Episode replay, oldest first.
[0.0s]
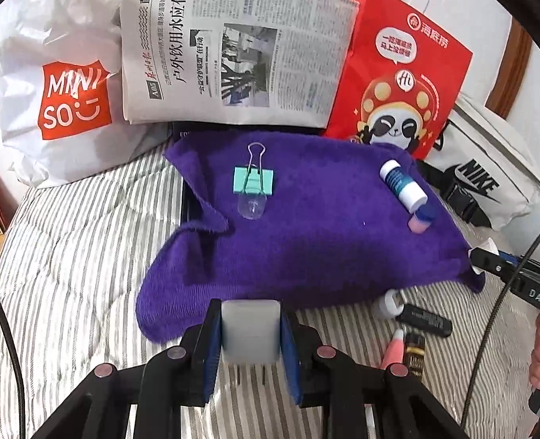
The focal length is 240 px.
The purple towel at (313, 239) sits 9.2 inches from the camera.
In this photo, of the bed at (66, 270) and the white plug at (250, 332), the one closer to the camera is the white plug.
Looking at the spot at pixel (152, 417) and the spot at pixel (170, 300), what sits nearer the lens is the spot at pixel (152, 417).
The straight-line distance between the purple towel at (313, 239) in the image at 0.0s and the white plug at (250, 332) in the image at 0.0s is 6.0 inches.
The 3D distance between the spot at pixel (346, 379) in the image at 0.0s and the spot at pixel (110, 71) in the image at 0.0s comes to 10.2 inches.
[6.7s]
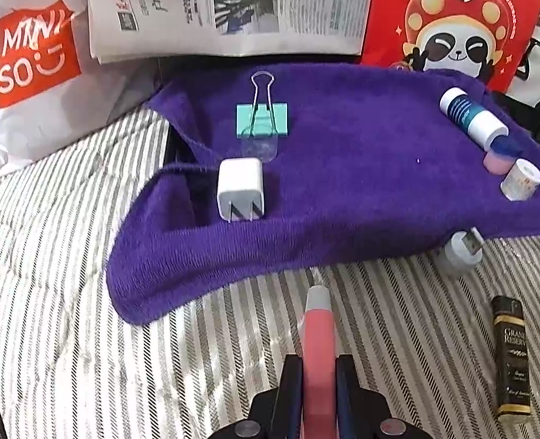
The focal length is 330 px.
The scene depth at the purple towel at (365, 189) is 8.8 inches.
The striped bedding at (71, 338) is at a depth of 6.2 inches.
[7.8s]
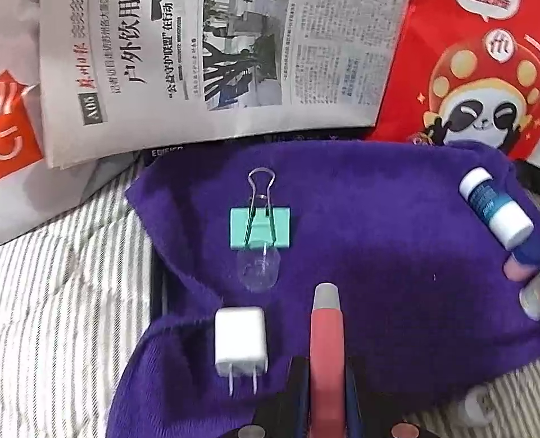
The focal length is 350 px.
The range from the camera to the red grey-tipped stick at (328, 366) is 4.1 inches.
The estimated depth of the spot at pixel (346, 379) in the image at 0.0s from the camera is 2.4 inches.
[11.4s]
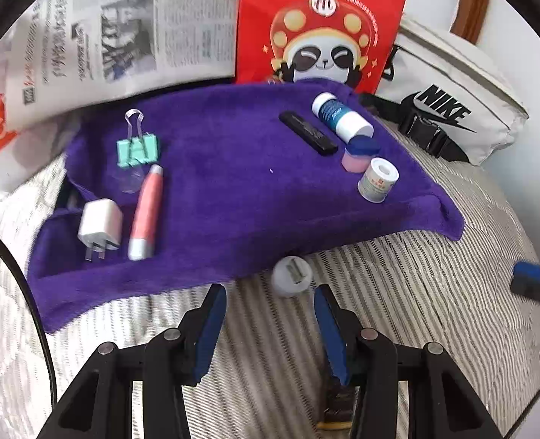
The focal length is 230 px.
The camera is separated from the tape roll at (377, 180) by 7.1 inches.
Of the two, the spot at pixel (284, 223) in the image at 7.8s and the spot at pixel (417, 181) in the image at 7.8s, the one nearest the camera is the spot at pixel (284, 223) in the image at 7.8s.
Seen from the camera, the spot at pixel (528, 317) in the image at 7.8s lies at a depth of 8.2 inches.
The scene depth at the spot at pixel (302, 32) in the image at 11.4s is 8.5 inches.
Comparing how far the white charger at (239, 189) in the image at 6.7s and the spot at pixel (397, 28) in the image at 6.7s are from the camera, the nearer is the white charger at (239, 189) in the image at 6.7s.
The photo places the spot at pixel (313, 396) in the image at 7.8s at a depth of 3.9 inches.
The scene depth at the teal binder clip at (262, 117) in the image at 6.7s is 10.3 inches.
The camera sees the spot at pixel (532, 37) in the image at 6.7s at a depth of 11.3 inches.
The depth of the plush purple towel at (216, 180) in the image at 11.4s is 7.6 inches.
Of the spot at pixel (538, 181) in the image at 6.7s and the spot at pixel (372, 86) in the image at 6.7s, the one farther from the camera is the spot at pixel (372, 86) in the image at 6.7s.
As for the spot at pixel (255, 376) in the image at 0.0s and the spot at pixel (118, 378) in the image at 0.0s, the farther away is the spot at pixel (255, 376) in the image at 0.0s.
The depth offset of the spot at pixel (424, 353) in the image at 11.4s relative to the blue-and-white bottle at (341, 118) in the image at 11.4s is -6.5 inches.
